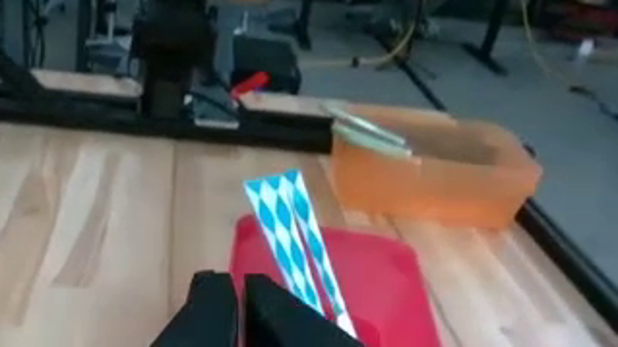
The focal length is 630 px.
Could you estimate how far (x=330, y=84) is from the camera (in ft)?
11.801

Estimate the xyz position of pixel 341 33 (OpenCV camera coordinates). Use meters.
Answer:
(0.203, -0.952, 4.478)

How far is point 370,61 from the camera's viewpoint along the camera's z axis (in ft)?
13.433

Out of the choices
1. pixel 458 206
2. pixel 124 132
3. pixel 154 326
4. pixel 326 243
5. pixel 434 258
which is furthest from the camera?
pixel 124 132

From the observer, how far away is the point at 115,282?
454 mm

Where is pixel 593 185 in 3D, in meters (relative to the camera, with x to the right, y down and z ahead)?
(1.232, 0.057, 3.055)

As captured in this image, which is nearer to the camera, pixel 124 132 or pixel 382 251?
pixel 382 251

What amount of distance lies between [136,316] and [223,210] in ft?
0.580

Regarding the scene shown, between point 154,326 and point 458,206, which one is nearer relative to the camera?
point 154,326

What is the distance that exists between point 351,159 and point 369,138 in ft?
0.083

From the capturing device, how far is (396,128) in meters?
0.719

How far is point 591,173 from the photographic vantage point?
10.403 feet

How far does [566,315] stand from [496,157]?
0.720ft

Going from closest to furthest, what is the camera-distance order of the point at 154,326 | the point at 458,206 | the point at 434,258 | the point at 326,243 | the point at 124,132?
the point at 154,326
the point at 326,243
the point at 434,258
the point at 458,206
the point at 124,132

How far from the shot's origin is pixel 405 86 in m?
3.801

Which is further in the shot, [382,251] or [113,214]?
[113,214]

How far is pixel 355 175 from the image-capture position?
0.619 meters

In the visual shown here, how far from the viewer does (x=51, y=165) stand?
591 millimetres

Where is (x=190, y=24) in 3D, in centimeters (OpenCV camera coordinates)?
(-12.3, -15.4, 64.7)

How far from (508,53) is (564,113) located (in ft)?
3.949

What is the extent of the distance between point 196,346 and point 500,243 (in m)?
0.590

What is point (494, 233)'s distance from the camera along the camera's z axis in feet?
2.120

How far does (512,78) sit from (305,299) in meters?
4.239
